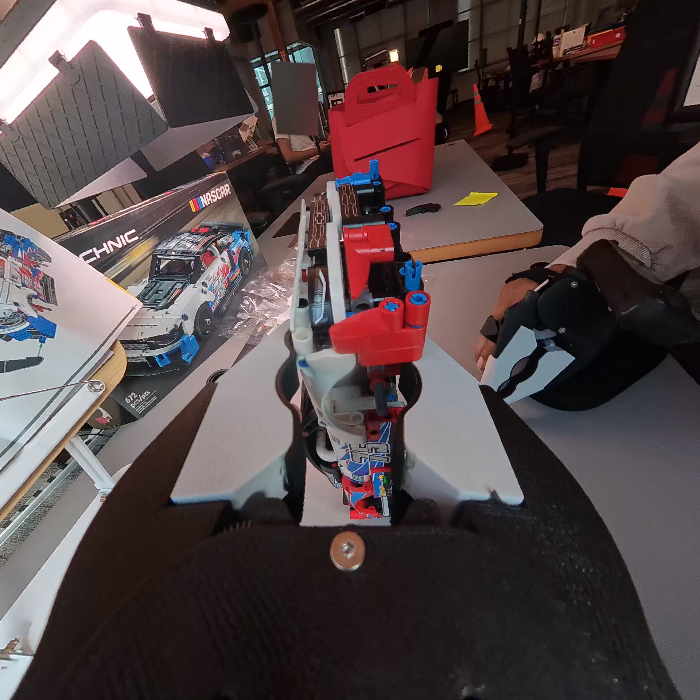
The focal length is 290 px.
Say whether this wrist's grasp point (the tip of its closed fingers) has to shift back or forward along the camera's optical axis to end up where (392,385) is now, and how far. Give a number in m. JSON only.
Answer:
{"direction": "back", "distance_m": 0.029}

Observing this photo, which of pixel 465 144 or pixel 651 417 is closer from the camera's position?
pixel 651 417

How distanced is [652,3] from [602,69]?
3524 millimetres

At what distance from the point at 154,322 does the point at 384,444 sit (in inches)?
18.54

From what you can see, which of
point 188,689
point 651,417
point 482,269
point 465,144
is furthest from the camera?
point 465,144

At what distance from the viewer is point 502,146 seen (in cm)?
418.9

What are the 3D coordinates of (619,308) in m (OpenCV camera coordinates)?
(0.184, -0.028, 0.200)

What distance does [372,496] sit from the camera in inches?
7.42

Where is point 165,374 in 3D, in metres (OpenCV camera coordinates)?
(-0.314, 0.041, 0.501)

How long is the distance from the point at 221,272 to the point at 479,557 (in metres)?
0.605

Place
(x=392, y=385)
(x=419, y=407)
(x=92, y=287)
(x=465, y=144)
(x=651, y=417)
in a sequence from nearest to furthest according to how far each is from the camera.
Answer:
(x=419, y=407)
(x=392, y=385)
(x=651, y=417)
(x=92, y=287)
(x=465, y=144)

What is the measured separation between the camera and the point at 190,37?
0.309 m

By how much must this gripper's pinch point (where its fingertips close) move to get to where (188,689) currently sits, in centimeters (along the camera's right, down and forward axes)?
(-2.0, 5.7, -11.6)

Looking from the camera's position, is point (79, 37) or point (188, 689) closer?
point (188, 689)

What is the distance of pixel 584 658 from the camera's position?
0.040 metres

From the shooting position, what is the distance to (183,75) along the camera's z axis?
0.975 ft

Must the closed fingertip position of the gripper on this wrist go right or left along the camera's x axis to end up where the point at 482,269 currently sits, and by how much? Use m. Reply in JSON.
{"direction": "right", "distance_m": 0.255}

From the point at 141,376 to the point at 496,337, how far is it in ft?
1.695

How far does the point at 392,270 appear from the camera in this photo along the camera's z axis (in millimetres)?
115

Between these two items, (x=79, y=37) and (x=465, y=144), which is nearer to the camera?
(x=79, y=37)

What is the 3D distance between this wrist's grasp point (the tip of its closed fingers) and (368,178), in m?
0.077

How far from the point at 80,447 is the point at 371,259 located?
0.360 meters

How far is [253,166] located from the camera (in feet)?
9.992

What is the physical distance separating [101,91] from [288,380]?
36.4cm

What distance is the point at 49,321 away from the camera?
0.262 meters

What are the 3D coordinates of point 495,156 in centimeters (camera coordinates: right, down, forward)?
(193.3, -257.2, 389.8)

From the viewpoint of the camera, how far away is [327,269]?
120 millimetres
